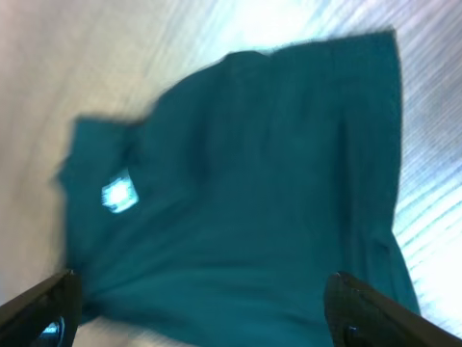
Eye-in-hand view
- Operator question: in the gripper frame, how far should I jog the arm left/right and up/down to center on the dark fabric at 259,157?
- Right: 5.4 cm / down: 4.1 cm.
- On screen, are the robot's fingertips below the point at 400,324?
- No.
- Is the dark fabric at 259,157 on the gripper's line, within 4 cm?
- No.
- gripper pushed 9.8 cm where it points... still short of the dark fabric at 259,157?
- Yes.
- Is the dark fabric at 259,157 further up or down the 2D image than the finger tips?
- Up.
